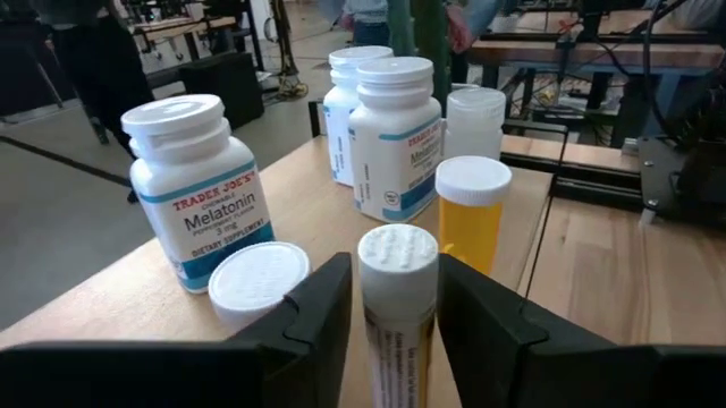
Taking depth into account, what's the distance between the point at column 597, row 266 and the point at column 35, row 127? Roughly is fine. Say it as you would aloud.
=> four hundred eighty centimetres
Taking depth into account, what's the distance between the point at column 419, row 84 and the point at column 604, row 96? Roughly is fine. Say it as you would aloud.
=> two hundred sixty-six centimetres
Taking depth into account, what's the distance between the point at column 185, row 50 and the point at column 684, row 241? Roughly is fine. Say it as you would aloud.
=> three hundred ninety-three centimetres
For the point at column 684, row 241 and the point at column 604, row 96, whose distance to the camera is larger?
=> the point at column 604, row 96
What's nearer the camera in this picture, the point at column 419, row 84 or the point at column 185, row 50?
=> the point at column 419, row 84
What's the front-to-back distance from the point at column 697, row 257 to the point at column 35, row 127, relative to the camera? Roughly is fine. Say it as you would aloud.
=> three hundred twenty centimetres
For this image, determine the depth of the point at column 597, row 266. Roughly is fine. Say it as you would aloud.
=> thirty-seven centimetres
